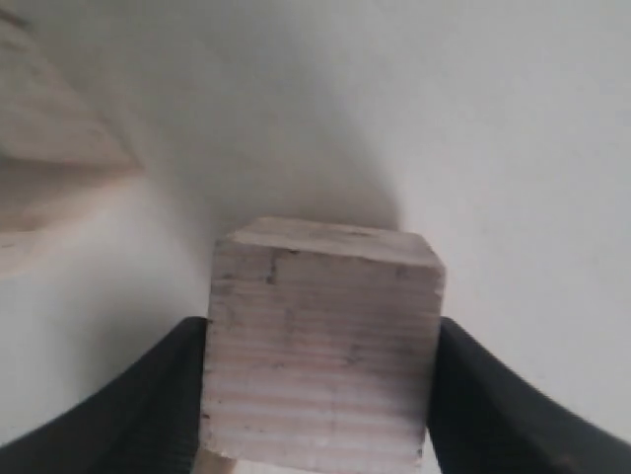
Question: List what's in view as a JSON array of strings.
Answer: ["pale pinkish block", "two dark gripper fingers", "partly visible wood-coloured object at left", "light surface"]

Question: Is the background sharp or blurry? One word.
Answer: Blurry

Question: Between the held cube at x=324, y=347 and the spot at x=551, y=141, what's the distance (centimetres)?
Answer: About 10.0 centimetres.

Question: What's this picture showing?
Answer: A close-up wrist view of a pale pinkish wooden-looking block between two dark gripper fingers, over a light surface with another similar-coloured object at the left edge.

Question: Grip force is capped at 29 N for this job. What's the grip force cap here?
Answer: 29 N

